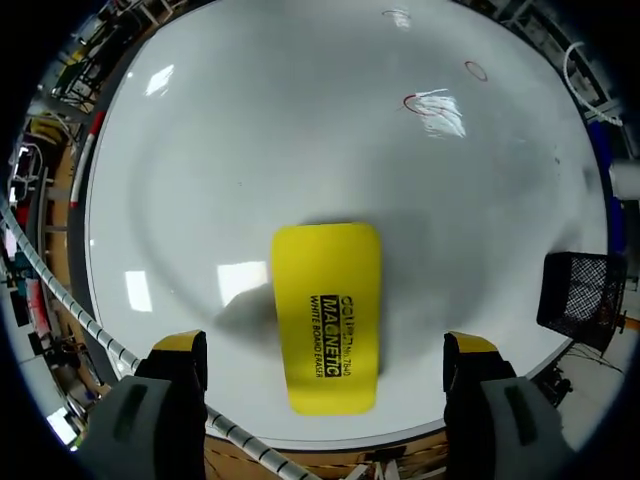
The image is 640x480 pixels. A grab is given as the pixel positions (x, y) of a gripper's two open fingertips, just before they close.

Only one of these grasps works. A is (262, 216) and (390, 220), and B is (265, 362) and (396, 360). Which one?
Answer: B

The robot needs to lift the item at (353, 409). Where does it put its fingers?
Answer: [[269, 324], [391, 320]]

